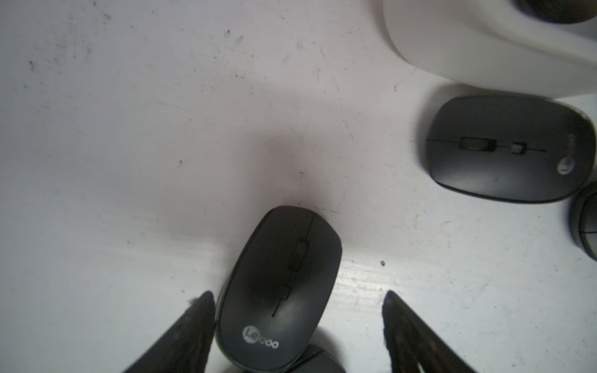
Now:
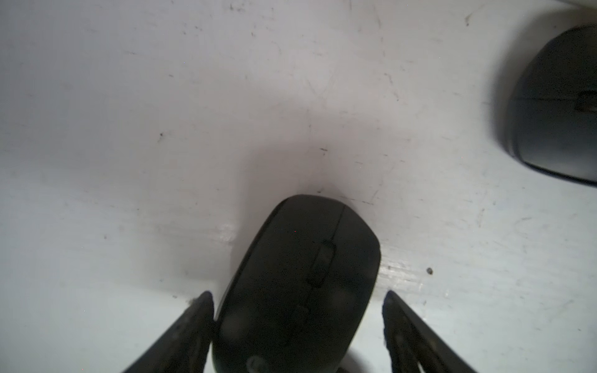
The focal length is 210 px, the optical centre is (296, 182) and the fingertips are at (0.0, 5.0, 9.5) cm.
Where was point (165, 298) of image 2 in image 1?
[174, 292]
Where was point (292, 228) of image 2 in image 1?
[278, 229]
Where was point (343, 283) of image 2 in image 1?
[314, 269]
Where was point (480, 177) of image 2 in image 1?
[413, 192]
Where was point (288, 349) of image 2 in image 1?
[275, 318]
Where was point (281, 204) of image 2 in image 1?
[269, 212]
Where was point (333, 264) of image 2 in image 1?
[307, 255]
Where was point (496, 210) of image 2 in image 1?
[426, 216]
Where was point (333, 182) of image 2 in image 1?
[308, 197]
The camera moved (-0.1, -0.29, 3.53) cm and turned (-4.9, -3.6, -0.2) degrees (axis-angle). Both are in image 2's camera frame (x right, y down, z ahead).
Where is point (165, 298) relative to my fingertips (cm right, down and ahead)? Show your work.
Same point in image 1: (174, 292)
Lens distortion: small
Without the rotation = (174, 292) rotated by (4.9, 3.6, 0.2) degrees = (195, 267)
Disparity in y = 267 − 298 = -31 px
Pixels from centre = 267 − 182 = 85 px
Depth = (focal length × move down − pixels from centre × move ahead) ÷ disparity = (210 × (-0.29) − 85 × 3.53) ÷ (-31) = (-60.9 − 300.05) ÷ (-31) = -360.95 ÷ (-31) = 11.6 cm
Right of the camera ≈ -7.3 cm
Down from the camera ≈ 6.1 cm
From the fingertips = (right, down, depth) − fingertips = (-7.3, 6.1, 11.6) − (0.0, 5.0, 9.5) = (-7.3, 1.1, 2.1) cm
Between the fingers? no
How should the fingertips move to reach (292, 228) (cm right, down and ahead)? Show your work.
Same point in image 1: (278, 229)
Lens distortion: small
Without the rotation = (278, 229) rotated by (4.9, 3.6, 0.2) degrees = (291, 210)
Disparity in y = 210 − 228 = -18 px
Pixels from centre = 210 − 182 = 28 px
Depth = (focal length × move down − pixels from centre × move ahead) ÷ disparity = (210 × (-0.29) − 28 × 3.53) ÷ (-18) = (-60.9 − 98.84) ÷ (-18) = -159.74 ÷ (-18) = 8.9 cm
Right of the camera = (x − centre x) × depth ÷ focal length = (292 − 296) × 8.9 ÷ 210 = -0.2 cm
Down from the camera = (y − centre y) × depth ÷ focal length = (228 − 182) × 8.9 ÷ 210 = 1.9 cm
From the fingertips = (right, down, depth) − fingertips = (-0.2, 1.9, 8.9) − (0.0, 5.0, 9.5) = (-0.2, -3.1, -0.6) cm
Between the fingers? no
